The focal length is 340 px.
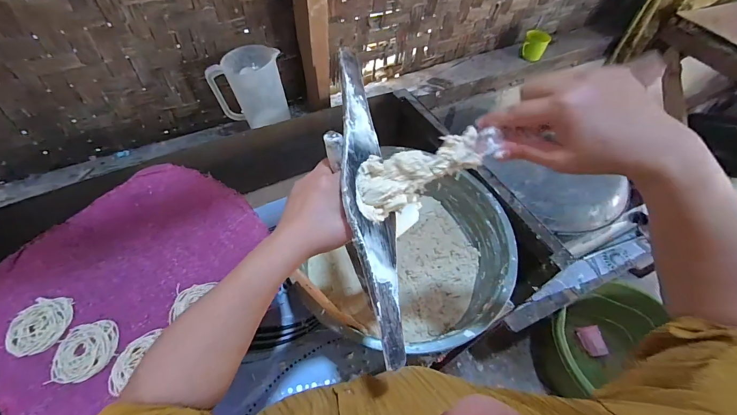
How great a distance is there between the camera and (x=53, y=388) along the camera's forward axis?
404mm

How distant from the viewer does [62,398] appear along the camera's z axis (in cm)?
39.7

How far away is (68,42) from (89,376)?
1.785 ft

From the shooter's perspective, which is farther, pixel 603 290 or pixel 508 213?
pixel 603 290

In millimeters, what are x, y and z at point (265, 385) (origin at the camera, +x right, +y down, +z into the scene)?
(-184, 319, 600)

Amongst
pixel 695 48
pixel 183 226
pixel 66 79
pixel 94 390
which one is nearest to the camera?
pixel 94 390

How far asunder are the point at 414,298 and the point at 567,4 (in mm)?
1209

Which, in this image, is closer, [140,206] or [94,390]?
[94,390]

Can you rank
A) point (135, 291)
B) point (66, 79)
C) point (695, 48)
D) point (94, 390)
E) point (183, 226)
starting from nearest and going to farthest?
1. point (94, 390)
2. point (135, 291)
3. point (183, 226)
4. point (66, 79)
5. point (695, 48)

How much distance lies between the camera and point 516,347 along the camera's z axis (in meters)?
1.364

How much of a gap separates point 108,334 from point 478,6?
115.8cm

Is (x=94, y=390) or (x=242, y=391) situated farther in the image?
(x=242, y=391)

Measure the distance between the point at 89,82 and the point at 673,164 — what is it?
87.5cm

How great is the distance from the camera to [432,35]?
1.003m

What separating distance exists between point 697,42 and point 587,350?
1.188m

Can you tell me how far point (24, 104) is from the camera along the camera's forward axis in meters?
0.624

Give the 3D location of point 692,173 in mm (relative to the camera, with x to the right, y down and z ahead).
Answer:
(227, -24, 236)

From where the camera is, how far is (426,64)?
108.7 centimetres

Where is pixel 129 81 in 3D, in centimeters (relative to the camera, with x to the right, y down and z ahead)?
(-48.2, -25.4, 67.5)

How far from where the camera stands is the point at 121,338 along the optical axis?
0.444m

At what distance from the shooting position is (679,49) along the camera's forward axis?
4.107 ft

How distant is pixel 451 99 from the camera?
1047mm

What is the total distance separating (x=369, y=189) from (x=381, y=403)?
0.213 meters
